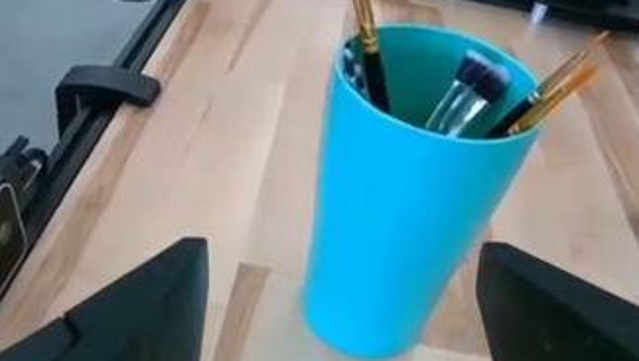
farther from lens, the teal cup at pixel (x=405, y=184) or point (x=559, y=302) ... the teal cup at pixel (x=405, y=184)
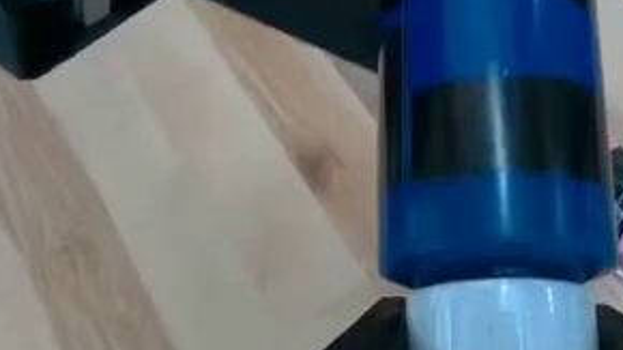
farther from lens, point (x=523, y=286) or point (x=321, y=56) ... point (x=321, y=56)
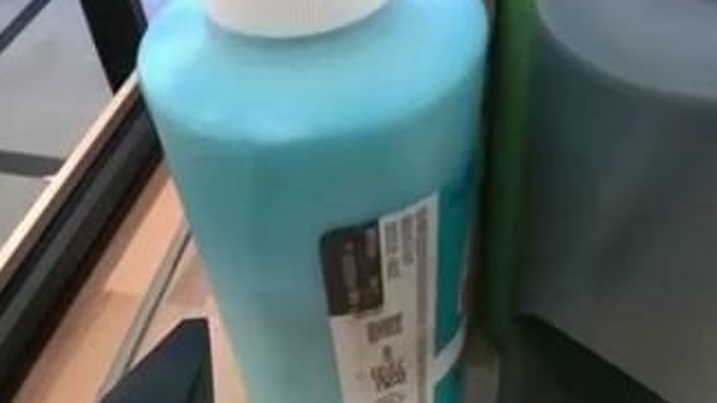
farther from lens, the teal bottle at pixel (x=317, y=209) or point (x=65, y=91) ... point (x=65, y=91)
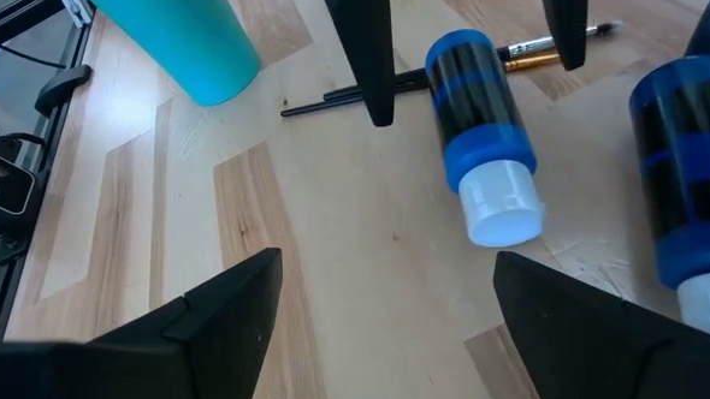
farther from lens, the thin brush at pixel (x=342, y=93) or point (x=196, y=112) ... point (x=196, y=112)
